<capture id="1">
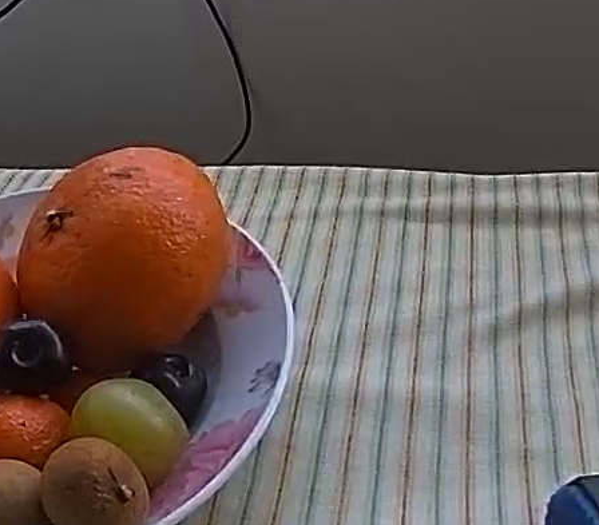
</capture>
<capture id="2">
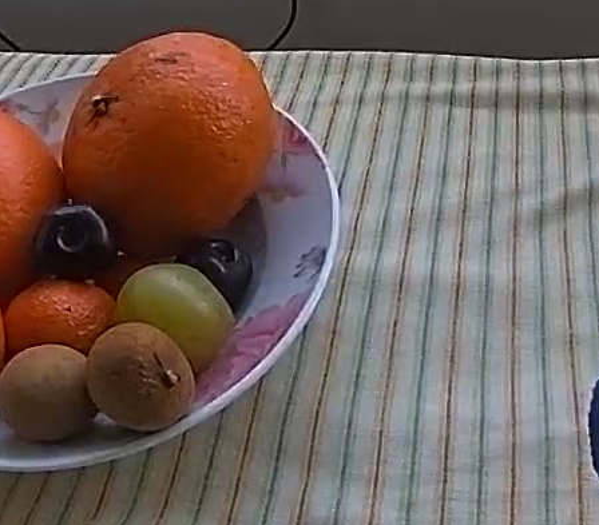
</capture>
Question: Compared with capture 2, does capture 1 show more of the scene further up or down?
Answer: up

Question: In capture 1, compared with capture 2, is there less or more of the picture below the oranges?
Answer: less

